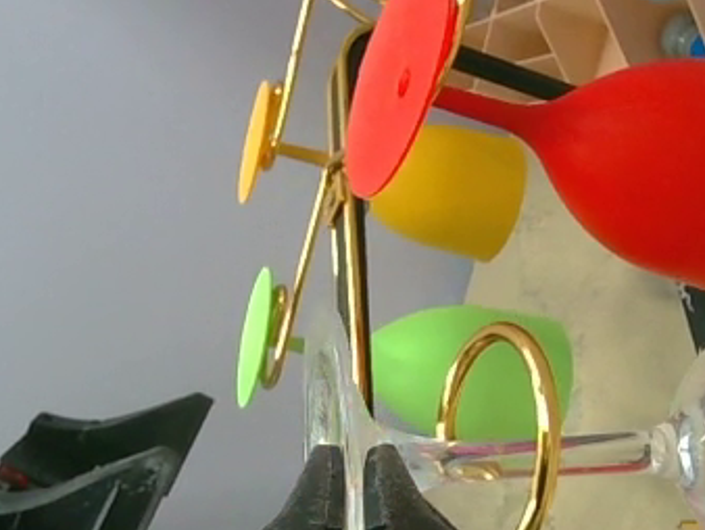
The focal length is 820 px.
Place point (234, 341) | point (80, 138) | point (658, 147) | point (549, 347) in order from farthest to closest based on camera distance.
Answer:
1. point (234, 341)
2. point (80, 138)
3. point (549, 347)
4. point (658, 147)

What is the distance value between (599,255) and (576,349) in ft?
0.248

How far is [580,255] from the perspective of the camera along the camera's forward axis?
26.47 inches

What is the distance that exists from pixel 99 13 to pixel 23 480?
1.449 feet

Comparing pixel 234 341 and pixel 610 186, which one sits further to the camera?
pixel 234 341

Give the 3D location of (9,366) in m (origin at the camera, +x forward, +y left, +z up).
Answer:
(0.755, 0.318, -0.094)

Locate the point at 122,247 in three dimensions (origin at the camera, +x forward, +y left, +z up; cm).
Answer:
(77.7, 21.6, 1.5)

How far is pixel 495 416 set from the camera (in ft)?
1.399

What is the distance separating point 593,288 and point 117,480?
395 mm

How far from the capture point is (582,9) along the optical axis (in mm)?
644

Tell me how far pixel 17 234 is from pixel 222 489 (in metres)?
0.318

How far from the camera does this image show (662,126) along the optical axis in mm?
274

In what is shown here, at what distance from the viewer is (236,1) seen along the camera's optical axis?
790 millimetres

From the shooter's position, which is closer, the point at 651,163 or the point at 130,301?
the point at 651,163

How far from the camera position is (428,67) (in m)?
0.242

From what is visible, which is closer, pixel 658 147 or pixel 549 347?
pixel 658 147

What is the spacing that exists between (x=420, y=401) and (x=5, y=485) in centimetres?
25.8

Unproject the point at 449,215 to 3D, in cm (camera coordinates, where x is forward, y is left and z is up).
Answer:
(51.5, -6.0, 2.9)

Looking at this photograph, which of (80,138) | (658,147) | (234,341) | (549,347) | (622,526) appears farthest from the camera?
(234,341)

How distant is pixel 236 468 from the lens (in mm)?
832

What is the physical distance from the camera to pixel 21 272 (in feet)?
2.464

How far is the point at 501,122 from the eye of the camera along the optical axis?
11.40 inches

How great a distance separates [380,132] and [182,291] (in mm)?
560
